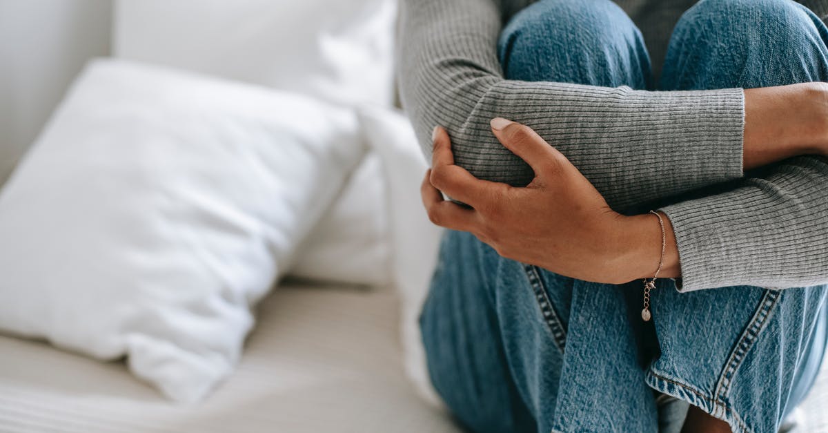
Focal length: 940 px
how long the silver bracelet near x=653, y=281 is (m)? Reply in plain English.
Around 0.067m long.

